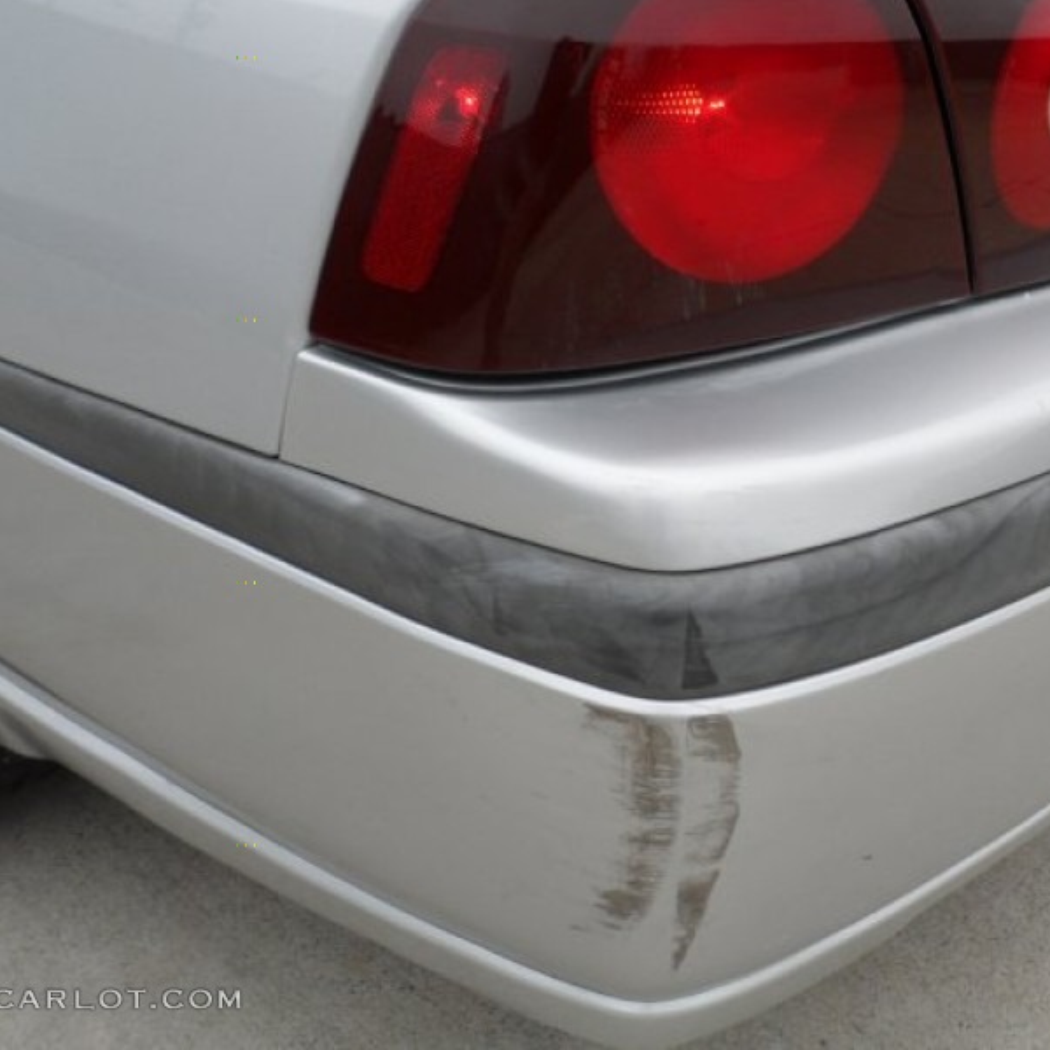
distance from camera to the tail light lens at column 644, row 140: 1.4 meters.
